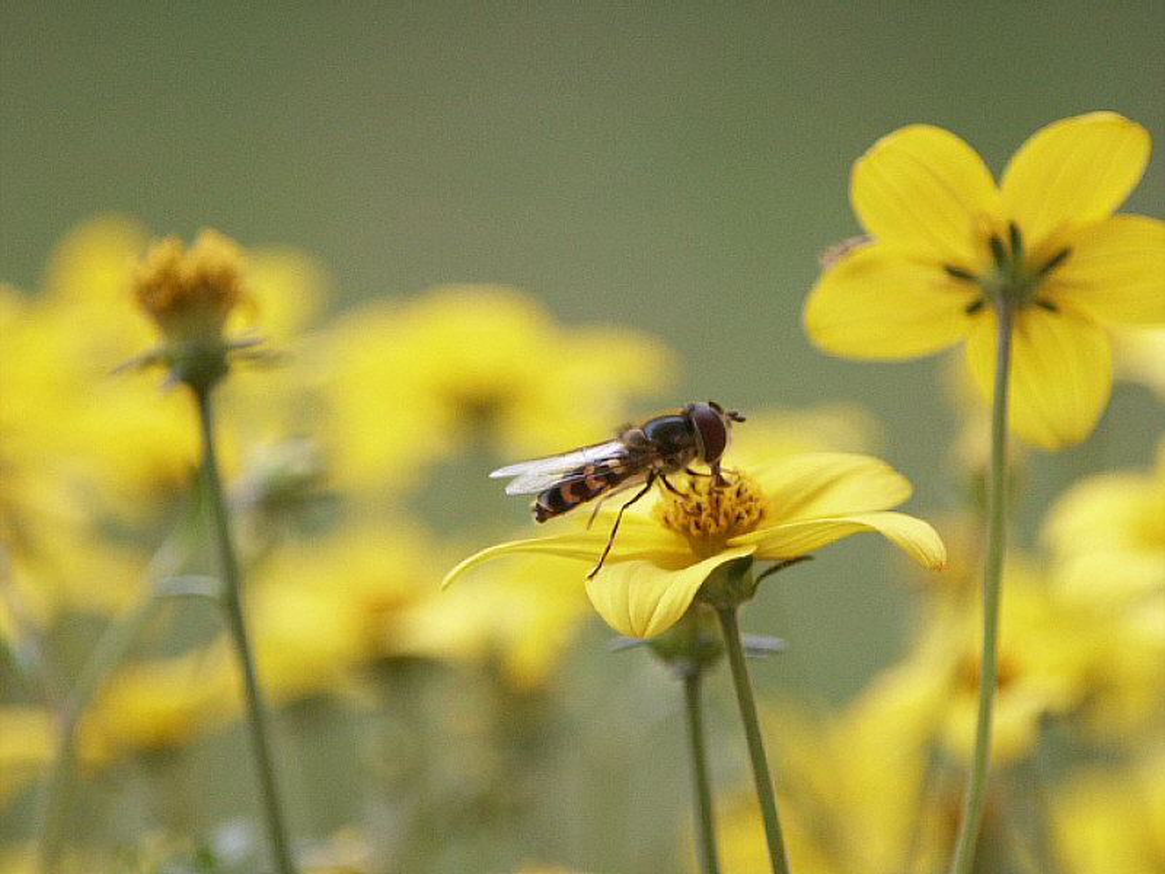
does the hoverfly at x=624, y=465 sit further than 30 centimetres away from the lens nope
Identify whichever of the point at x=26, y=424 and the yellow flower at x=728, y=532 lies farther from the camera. the point at x=26, y=424
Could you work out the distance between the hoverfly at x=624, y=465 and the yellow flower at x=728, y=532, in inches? 0.5 inches
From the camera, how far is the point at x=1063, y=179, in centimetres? 12.6 centimetres
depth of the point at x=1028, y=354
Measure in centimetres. 13.6 centimetres
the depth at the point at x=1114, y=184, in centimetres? 12.6 centimetres
